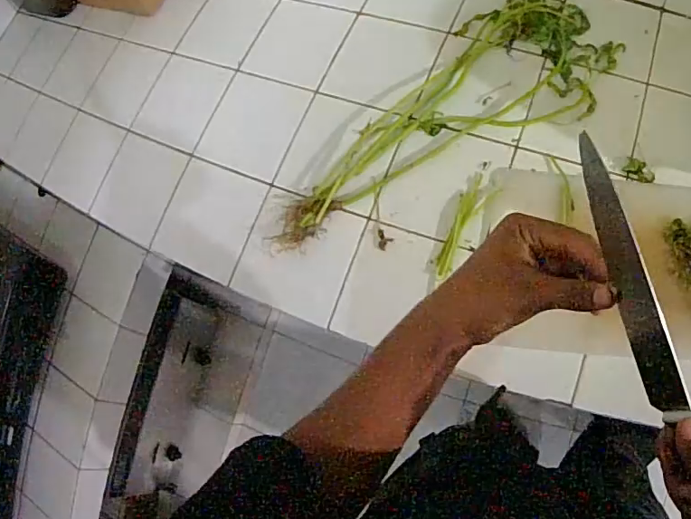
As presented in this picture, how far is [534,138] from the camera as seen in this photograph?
27.53 inches

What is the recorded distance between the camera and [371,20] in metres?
0.819

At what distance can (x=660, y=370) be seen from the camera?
0.303 m

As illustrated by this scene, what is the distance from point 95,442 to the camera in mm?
995

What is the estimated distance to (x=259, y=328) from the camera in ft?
5.153

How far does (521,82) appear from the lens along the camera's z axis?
0.719 m

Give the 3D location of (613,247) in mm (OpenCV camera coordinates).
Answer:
(156, -4, 302)

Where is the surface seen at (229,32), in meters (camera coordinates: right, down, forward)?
(-0.216, -0.364, 0.886)

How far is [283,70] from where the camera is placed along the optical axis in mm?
826

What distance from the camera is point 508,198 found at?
68.0cm

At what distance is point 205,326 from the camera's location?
145.3 centimetres

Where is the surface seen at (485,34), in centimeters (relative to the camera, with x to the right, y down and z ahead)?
(19.6, -32.7, 75.1)
